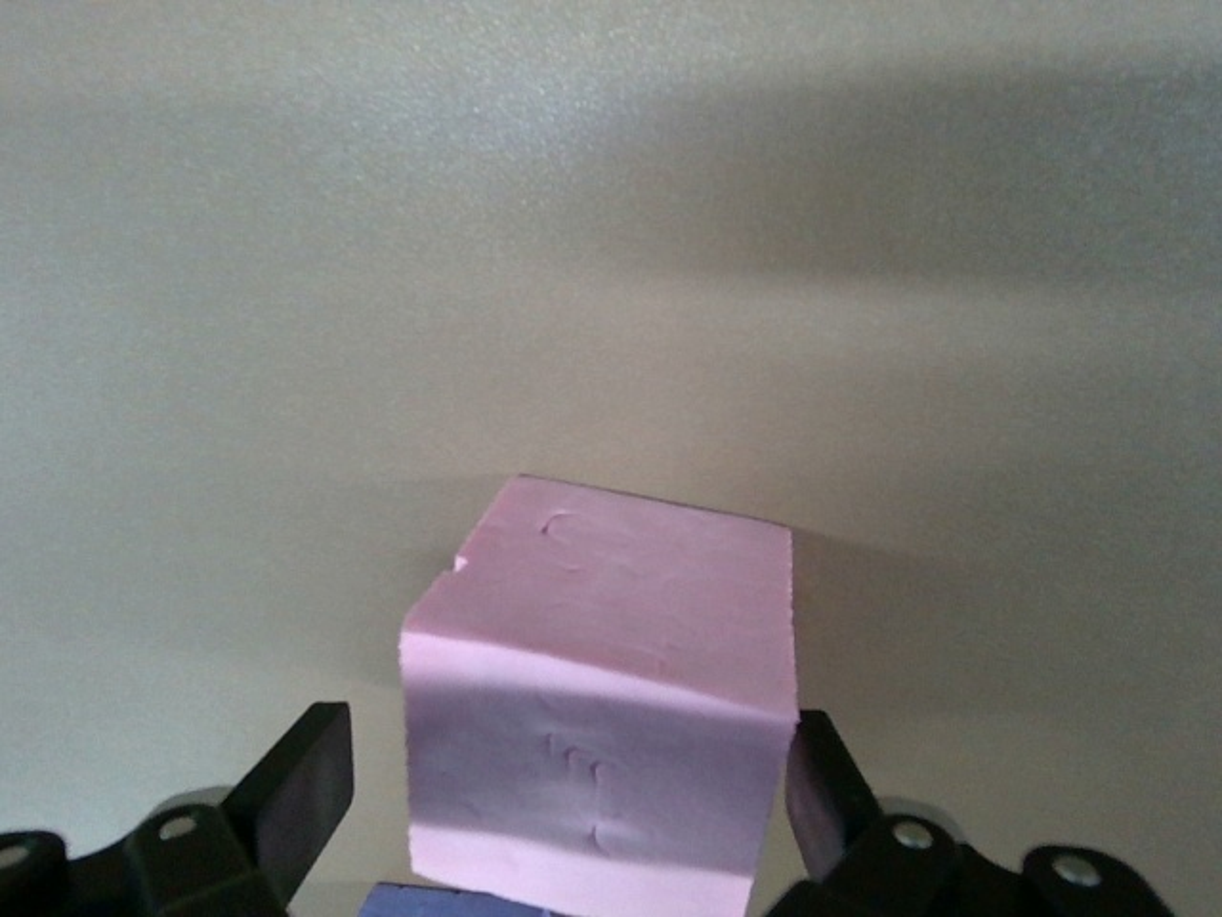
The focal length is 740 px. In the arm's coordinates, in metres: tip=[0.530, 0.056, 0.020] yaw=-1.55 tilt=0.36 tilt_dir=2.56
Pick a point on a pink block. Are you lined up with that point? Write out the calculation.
Pink block: at (600, 682)
Spot straight below the gripper: (570, 746)
Offset right in the picture ≈ 0.017 m
Offset up in the picture ≈ 0.048 m
Picture right, in the arm's axes = (cos(yaw), sin(yaw)) = (cos(-1.55), sin(-1.55)) = (0.021, -1.000)
Picture up, in the arm's axes = (-sin(yaw), cos(yaw)) = (1.000, 0.021)
Move = offset right · picture right + offset up · picture up = 0.017 · (0.021, -1.000) + 0.048 · (1.000, 0.021) = (0.048, -0.016) m
New position = tip + move = (0.530, 0.056) + (0.048, -0.016) = (0.578, 0.040) m
Length of the move = √(0.048² + (-0.016)²) = 0.051 m
Lined up (within 0.02 m)? 0.051 ≥ 0.02, so no
